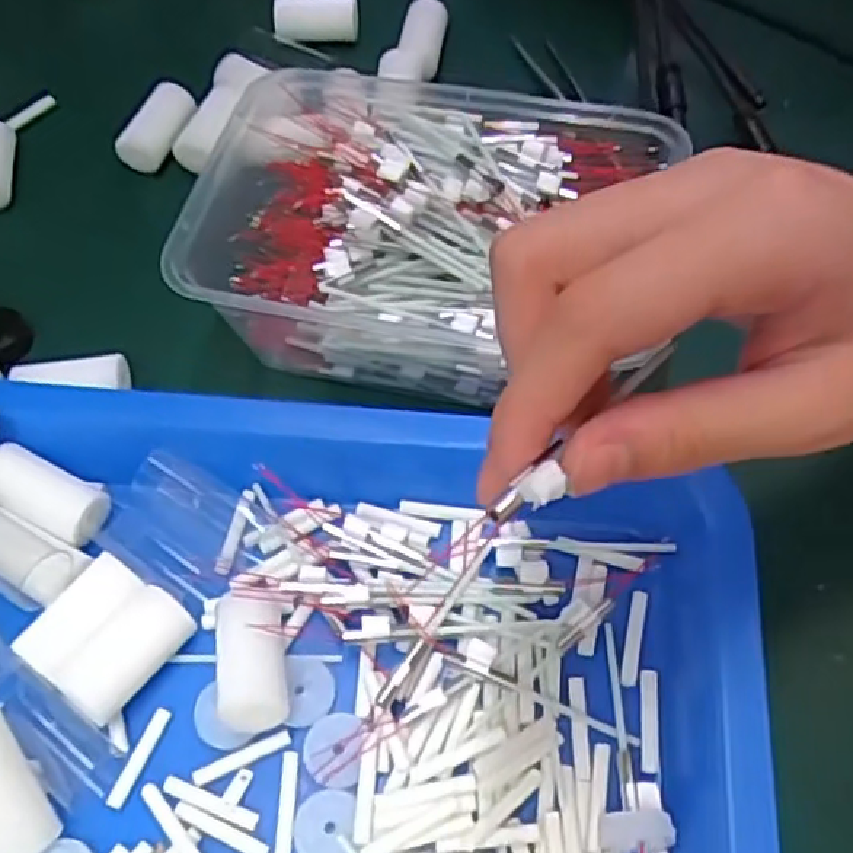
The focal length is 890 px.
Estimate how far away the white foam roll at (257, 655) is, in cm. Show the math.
Edge pixels: (251, 595), (253, 735)
Actual size ~ 4.3 cm
Size in the image = sqrt((253 - 251)**2 + (735 - 595)**2) = 140 px
Distance from the camera = focal length * actual size / size in the image = 890 * 4.3 / 140 = 27.3 cm
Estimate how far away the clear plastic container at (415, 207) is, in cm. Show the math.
Edge pixels: (260, 77), (692, 154)
Actual size ~ 16.4 cm
Size in the image = sqrt((692 - 260)**2 + (154 - 77)**2) = 439 px
Distance from the camera = focal length * actual size / size in the image = 890 * 16.4 / 439 = 33.2 cm
